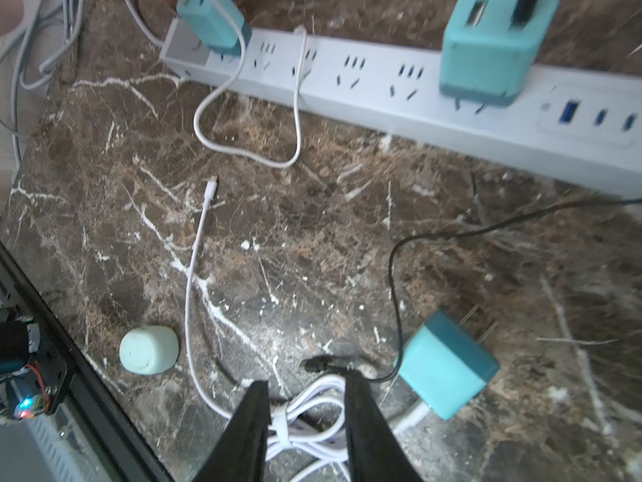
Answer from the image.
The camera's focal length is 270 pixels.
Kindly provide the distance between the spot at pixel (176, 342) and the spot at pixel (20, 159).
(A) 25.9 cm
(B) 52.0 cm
B

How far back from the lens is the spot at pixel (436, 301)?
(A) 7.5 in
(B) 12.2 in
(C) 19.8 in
A

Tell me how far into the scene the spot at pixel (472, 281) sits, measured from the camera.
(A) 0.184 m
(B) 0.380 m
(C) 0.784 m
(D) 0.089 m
A

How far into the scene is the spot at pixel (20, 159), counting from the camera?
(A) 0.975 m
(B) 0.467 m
B

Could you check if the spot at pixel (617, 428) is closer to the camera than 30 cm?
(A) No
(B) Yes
B

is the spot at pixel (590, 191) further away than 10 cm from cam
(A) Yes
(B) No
A

